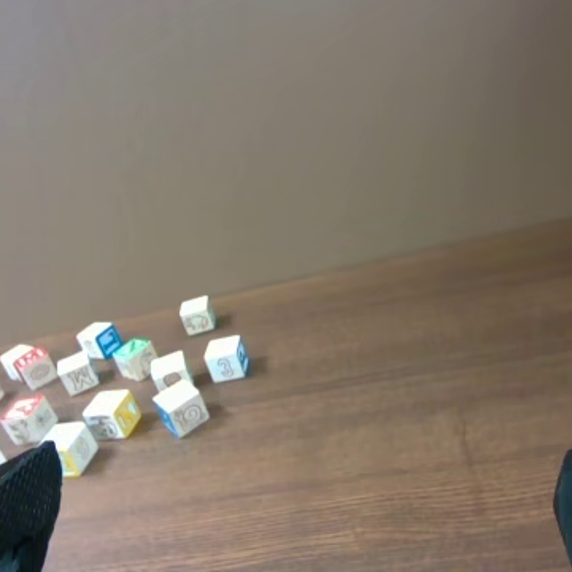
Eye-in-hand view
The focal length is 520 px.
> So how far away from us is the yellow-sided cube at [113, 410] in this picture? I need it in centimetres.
41.9 centimetres
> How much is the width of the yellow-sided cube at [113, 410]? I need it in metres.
0.044 metres
